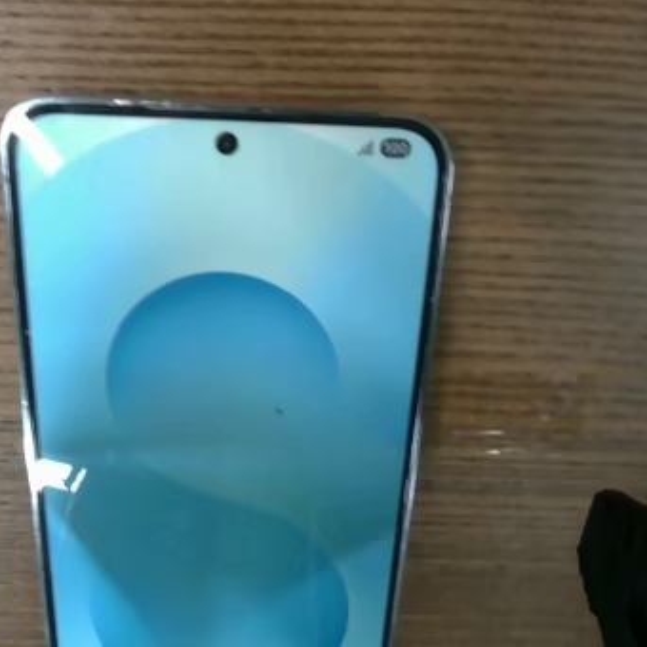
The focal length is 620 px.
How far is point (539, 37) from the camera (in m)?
0.10
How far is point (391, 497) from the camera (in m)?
0.12
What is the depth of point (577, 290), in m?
0.11
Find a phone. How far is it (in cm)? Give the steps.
Location: (225, 231)
Edges: (23, 372), (423, 372)
Size in pixels = 423 - 23 = 400 px
True size ≈ 7.0 cm
Distance from the camera = focal length × true size / size in pixels = 620 × 7.0 / 400 = 10.8 cm
